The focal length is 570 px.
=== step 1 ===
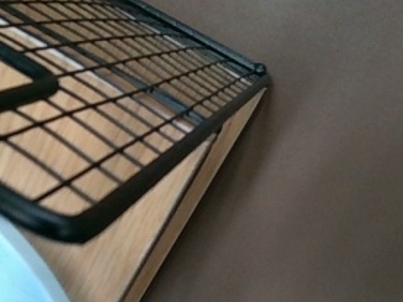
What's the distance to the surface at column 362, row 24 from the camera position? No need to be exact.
Its depth is about 30 centimetres.
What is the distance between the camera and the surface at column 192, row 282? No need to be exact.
The surface at column 192, row 282 sits about 35 centimetres away.
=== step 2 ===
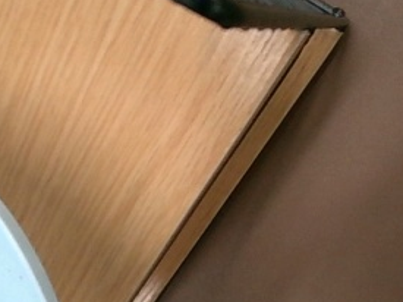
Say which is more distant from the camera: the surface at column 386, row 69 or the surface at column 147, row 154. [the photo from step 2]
The surface at column 386, row 69 is further.
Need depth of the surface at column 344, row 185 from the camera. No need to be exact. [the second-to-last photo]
About 32 centimetres from the camera.
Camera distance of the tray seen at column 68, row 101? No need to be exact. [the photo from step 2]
20 centimetres or so.
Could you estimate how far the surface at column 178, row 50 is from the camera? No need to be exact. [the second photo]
I'd estimate 19 centimetres.
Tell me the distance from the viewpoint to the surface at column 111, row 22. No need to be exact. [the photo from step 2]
Approximately 19 centimetres.
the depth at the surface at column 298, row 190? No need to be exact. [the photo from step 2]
35 centimetres.
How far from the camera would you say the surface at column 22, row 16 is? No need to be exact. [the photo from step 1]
It's 17 centimetres away.
